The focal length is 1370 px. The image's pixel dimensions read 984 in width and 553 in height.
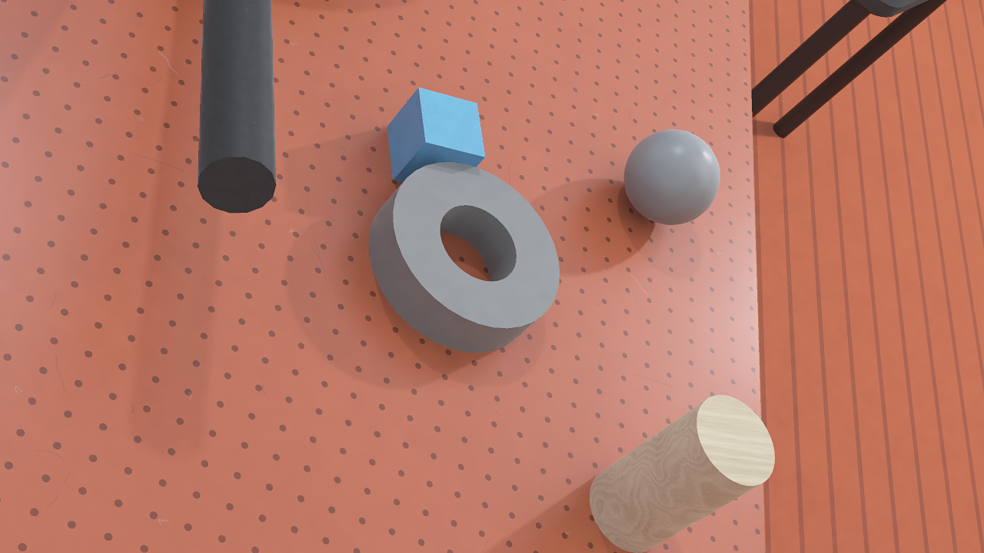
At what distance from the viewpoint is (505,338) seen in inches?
19.20

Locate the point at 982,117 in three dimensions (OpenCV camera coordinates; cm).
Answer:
(90.9, -29.6, 253.6)

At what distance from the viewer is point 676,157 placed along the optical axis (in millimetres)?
551

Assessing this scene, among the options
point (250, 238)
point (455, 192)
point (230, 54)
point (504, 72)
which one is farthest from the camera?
point (504, 72)

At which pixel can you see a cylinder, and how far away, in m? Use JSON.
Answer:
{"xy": [682, 474], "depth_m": 0.446}

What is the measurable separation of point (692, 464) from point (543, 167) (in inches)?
6.50

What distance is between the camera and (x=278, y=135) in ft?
1.62

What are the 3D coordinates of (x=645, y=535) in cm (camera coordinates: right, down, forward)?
(5.3, 8.9, 47.1)

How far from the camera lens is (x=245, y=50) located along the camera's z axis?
413 millimetres

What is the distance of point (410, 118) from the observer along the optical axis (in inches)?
20.04

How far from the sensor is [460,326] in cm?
47.4

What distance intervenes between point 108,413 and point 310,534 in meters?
0.07

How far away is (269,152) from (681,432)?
0.535 ft

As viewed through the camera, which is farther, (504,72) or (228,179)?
(504,72)

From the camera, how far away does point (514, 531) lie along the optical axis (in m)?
0.46

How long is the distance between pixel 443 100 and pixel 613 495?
0.520 feet

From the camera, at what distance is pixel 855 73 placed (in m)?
2.03
